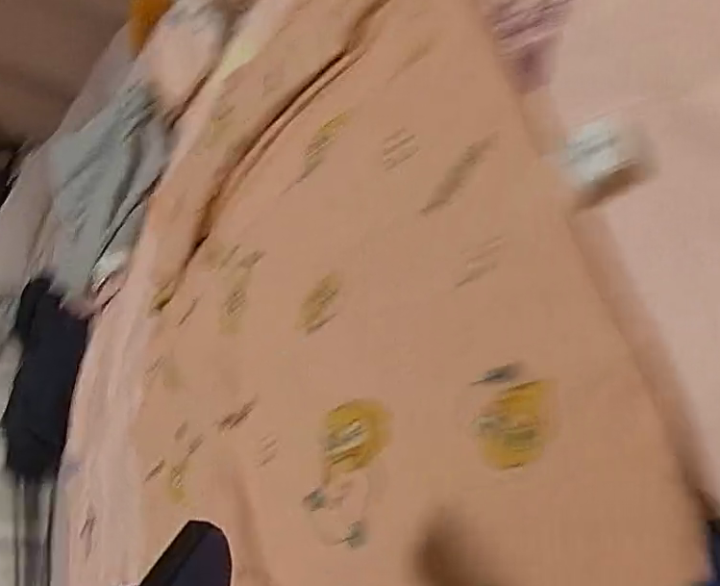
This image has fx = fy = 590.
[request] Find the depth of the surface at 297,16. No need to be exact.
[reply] ~44 cm
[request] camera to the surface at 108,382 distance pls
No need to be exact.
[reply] ~58 cm
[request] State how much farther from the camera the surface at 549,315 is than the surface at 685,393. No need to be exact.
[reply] ~3 cm
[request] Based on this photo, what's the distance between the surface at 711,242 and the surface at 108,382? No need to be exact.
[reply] ~59 cm
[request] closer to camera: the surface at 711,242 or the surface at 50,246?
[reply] the surface at 711,242
